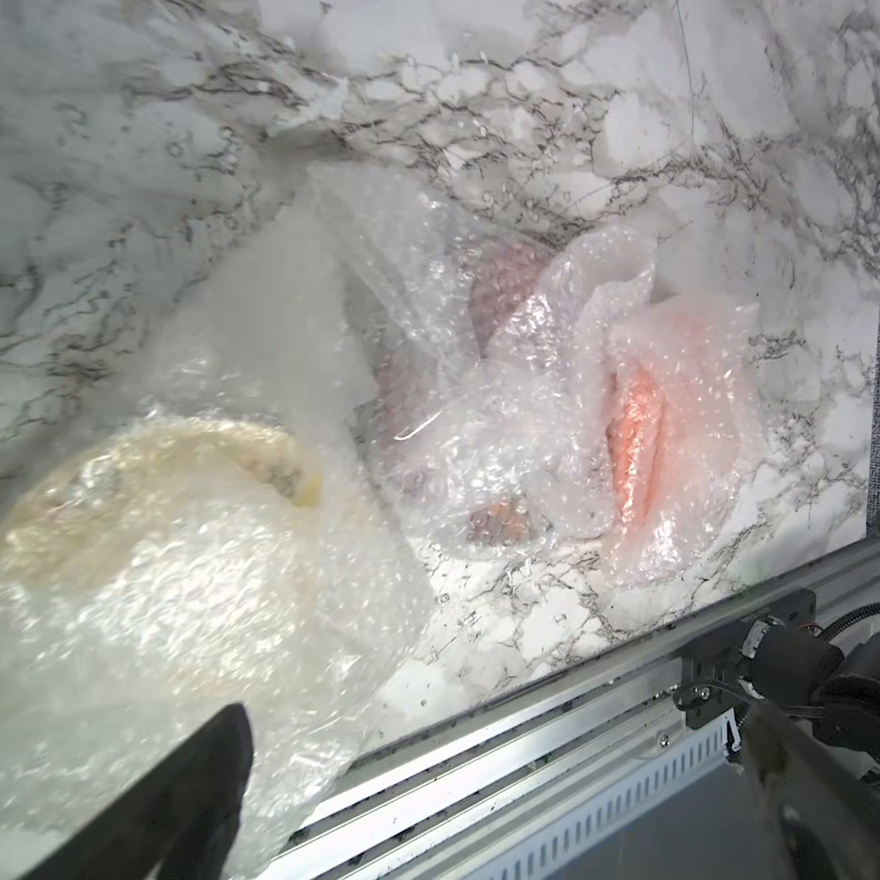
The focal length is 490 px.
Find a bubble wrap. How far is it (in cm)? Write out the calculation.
Pixel: (195, 573)
Edge pixels: (28, 489), (320, 793)
Apparent size = √((320 − 28)² + (793 − 489)²) = 422 px
Actual size ≈ 15.3 cm
Distance = focal length × actual size / apparent size = 490 × 15.3 / 422 = 17.8 cm
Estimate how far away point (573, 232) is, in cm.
31.1
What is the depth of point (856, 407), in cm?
52.8
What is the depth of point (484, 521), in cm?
26.5
